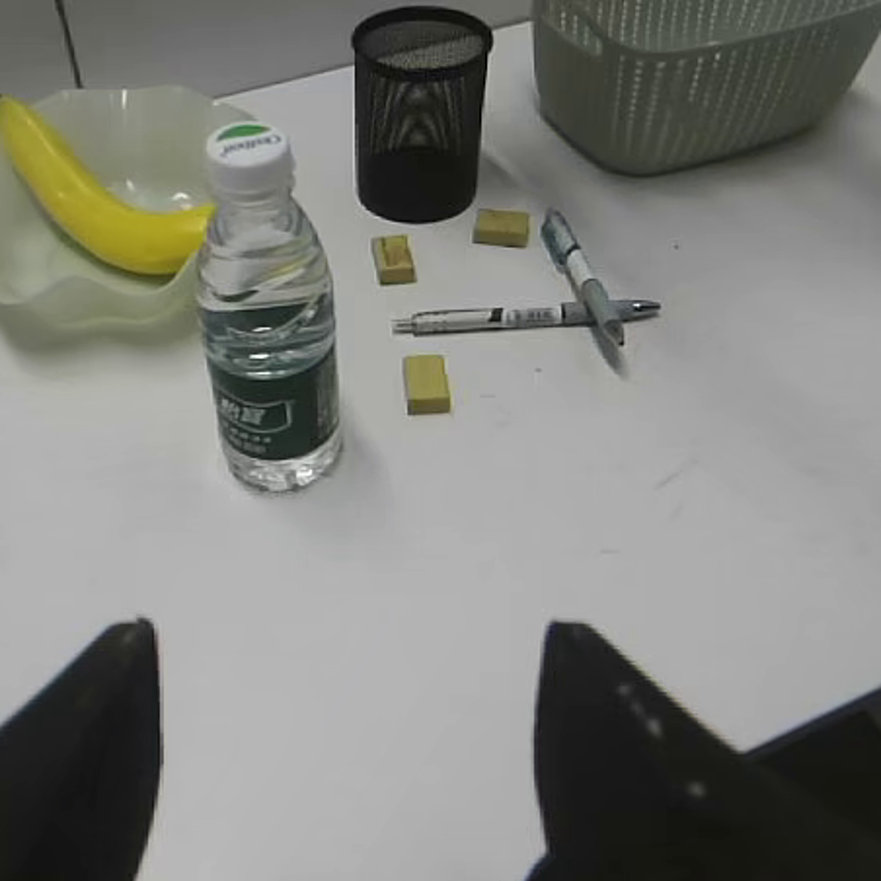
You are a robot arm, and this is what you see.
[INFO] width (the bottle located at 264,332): 0.055 metres
